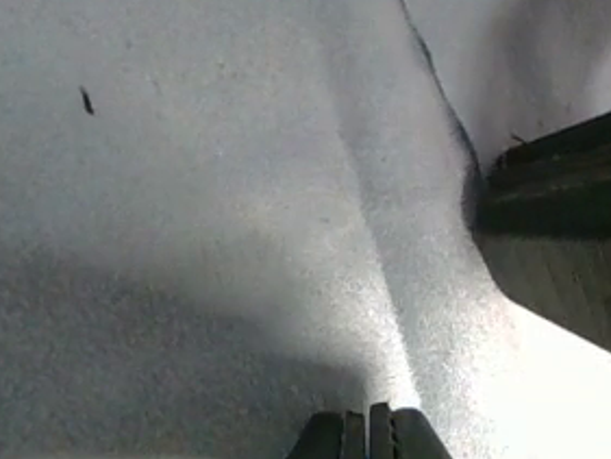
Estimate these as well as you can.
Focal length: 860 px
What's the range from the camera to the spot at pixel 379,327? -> 96 mm.
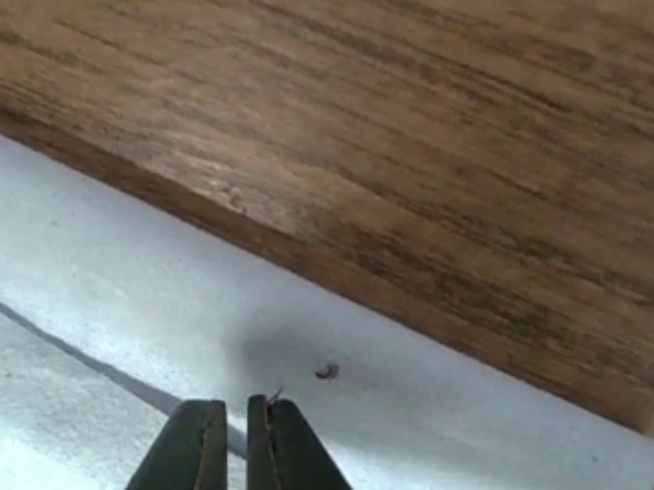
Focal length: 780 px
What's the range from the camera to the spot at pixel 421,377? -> 100 mm.
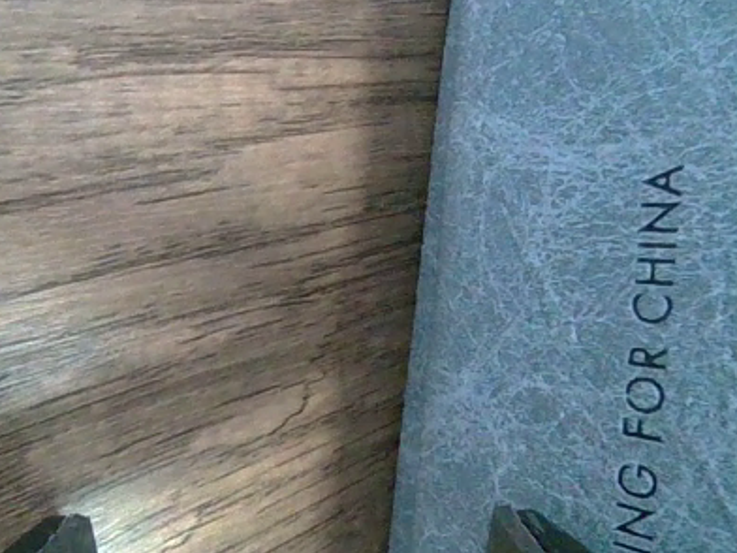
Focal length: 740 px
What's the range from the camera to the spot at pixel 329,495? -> 128 mm.
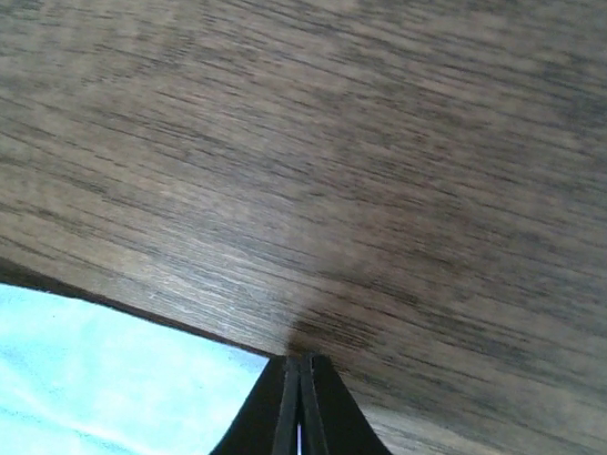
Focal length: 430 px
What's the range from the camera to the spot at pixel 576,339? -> 85 mm.
